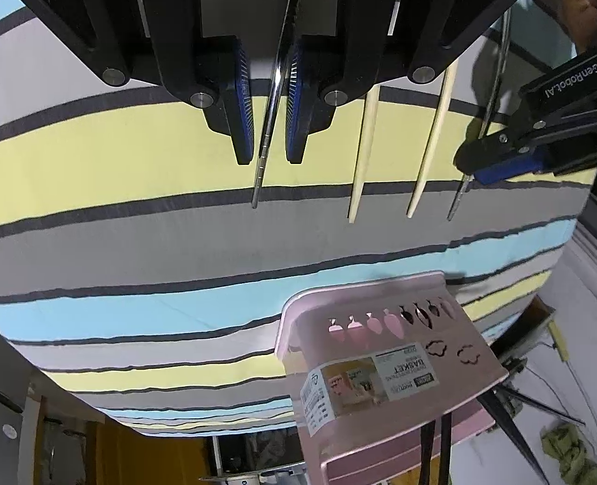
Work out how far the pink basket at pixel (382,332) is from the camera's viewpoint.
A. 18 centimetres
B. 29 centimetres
A. 18 centimetres
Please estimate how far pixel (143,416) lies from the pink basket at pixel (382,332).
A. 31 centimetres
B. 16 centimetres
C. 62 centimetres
A. 31 centimetres
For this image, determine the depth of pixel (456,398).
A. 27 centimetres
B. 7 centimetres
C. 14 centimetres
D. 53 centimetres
C. 14 centimetres
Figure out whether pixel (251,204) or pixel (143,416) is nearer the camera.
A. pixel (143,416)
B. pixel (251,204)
B. pixel (251,204)
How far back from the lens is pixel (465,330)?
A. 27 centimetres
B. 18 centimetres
B. 18 centimetres
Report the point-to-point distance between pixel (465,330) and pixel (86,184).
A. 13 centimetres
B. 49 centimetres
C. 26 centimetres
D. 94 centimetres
C. 26 centimetres
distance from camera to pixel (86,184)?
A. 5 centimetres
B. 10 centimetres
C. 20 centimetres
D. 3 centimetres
B. 10 centimetres
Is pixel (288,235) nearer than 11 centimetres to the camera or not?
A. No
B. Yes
A. No
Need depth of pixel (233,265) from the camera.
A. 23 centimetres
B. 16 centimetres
B. 16 centimetres
